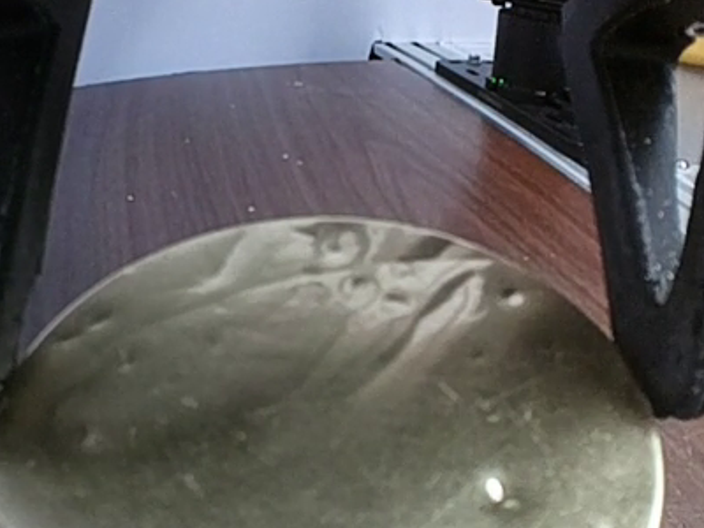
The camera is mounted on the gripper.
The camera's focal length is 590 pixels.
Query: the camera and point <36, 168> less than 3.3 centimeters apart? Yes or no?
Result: No
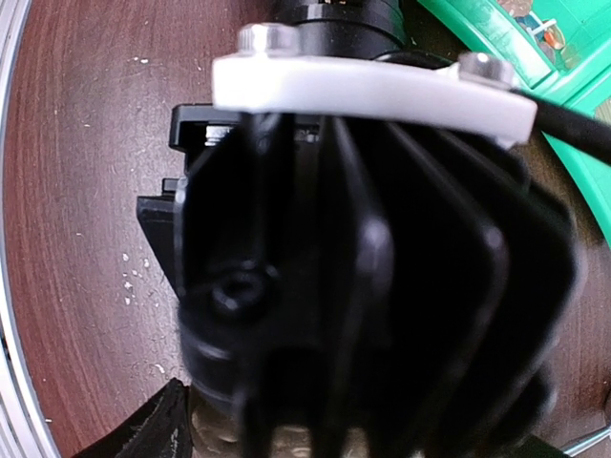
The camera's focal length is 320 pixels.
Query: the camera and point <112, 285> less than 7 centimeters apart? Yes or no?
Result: No
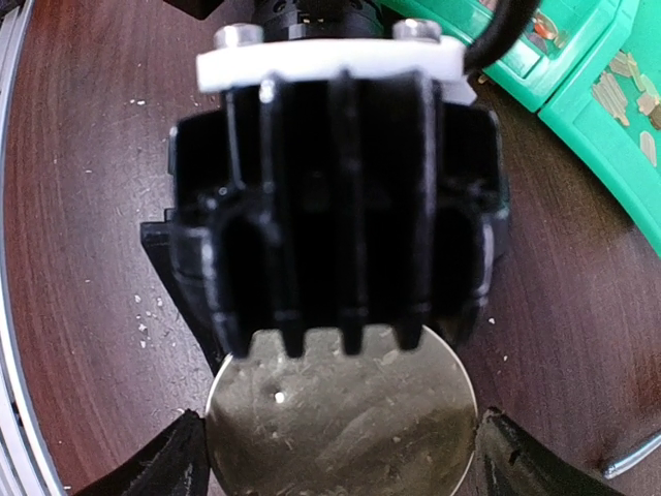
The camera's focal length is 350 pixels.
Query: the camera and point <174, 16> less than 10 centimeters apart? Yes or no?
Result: No
